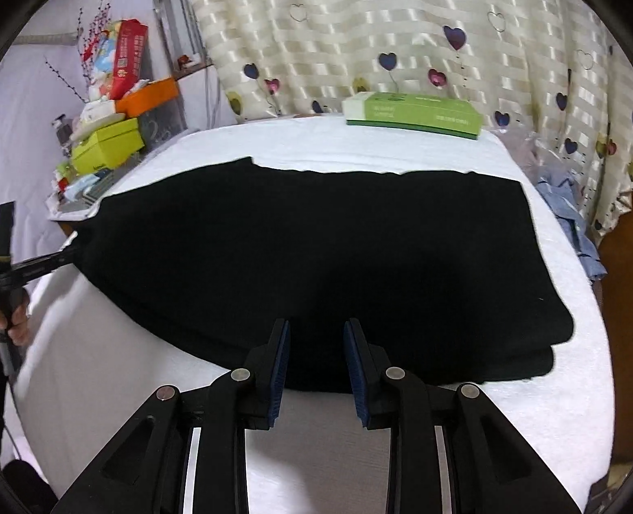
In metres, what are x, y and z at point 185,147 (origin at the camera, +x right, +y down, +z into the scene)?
(-0.300, -0.254, 0.482)

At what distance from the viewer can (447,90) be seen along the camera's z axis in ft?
1.392

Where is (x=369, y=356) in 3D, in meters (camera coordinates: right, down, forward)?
(0.020, 0.037, 0.087)

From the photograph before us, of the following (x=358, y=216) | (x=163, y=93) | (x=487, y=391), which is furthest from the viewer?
(x=163, y=93)

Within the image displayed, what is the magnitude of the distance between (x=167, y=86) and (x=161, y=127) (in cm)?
14.2

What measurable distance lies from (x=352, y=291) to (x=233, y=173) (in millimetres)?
212

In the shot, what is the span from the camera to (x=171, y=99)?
1.987 feet

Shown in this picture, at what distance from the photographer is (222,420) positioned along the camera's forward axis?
2.14 inches

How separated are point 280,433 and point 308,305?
7.5 centimetres

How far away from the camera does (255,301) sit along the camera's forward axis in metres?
0.152

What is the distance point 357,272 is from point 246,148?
1.077ft

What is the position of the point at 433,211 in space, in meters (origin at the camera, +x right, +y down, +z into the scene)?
(0.094, -0.037, 0.184)

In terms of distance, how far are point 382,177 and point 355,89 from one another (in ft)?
1.446

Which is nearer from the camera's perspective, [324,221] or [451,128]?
[324,221]

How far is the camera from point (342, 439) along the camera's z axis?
3.82 inches

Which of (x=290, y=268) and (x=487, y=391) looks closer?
(x=487, y=391)

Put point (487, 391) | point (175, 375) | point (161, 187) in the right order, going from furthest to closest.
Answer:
1. point (161, 187)
2. point (175, 375)
3. point (487, 391)

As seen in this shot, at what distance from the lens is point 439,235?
0.166 metres

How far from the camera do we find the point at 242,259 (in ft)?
0.588

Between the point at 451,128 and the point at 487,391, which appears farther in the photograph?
the point at 451,128

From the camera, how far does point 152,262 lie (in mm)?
194

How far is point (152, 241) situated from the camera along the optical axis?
0.705 feet

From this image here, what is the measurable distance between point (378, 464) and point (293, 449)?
42mm
